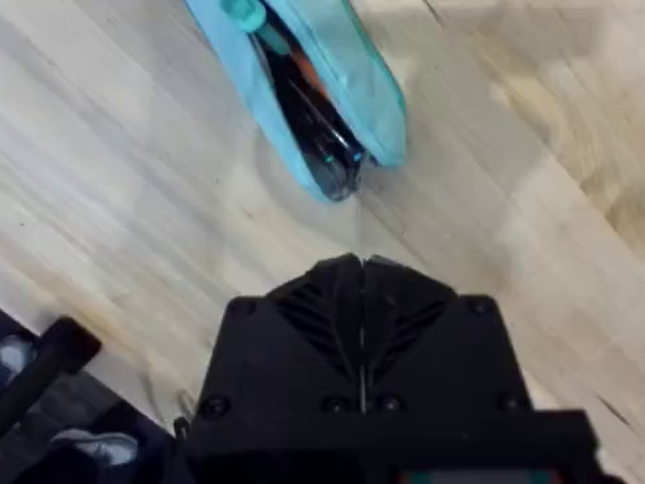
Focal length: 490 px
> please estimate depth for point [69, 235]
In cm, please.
~44 cm
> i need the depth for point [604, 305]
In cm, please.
~41 cm
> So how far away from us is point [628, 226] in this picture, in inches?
~15 in
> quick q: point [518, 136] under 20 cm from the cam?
no
